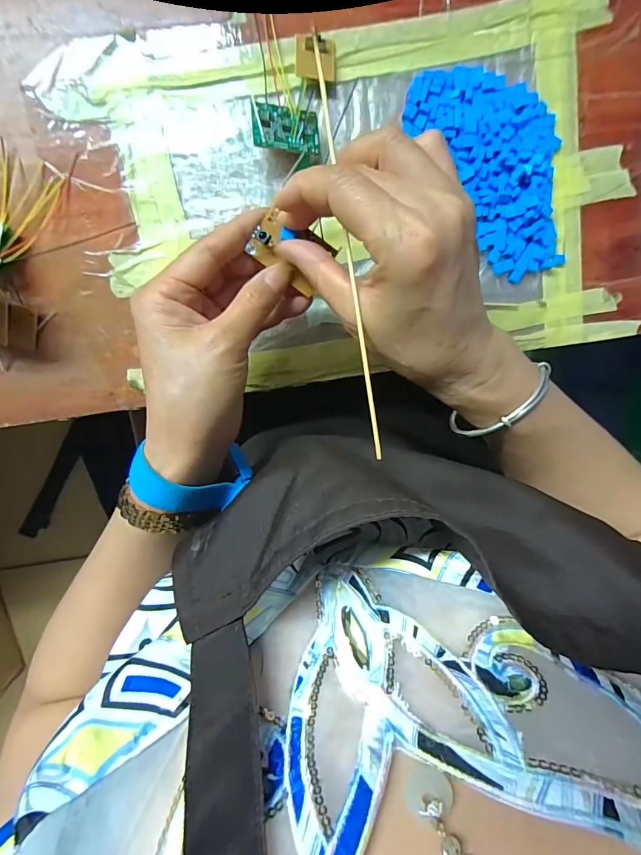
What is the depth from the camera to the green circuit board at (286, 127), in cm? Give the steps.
Opposite edges: (251, 122), (319, 134)
Actual span parallel to the image plane ≈ 4.4 cm
Span in the image = √((319 − 251)² + (134 − 122)²) = 69 px
Focal length ≈ 410 px
Distance from the camera = focal length × actual span ÷ span in the image = 410 × 4.4 ÷ 69 = 26.1 cm
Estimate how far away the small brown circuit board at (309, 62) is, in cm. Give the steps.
Opposite edges: (311, 35), (312, 81)
Actual span parallel to the image plane ≈ 3.0 cm
Span in the image = √((312 − 311)² + (81 − 35)²) = 46 px
Distance from the camera = focal length × actual span ÷ span in the image = 410 × 3.0 ÷ 46 = 26.7 cm
